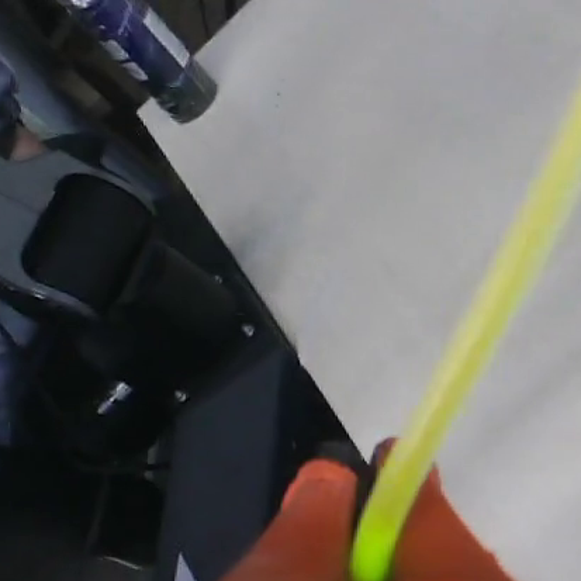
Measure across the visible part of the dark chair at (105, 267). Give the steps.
Real size: about 15.8 cm
Opposite edges: (48, 207), (202, 369)
Apparent size = sqrt((202 - 48)^2 + (369 - 207)^2) = 224 px
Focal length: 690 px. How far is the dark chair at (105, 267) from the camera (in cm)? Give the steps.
Depth = focal length * real size / apparent size = 690 * 15.8 / 224 = 48.7 cm
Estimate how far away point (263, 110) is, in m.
0.73
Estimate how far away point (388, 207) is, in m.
0.55
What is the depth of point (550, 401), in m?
0.40
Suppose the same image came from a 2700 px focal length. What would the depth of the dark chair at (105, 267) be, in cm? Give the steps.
Depth = focal length * real size / apparent size = 2700 * 15.8 / 224 = 190.4 cm
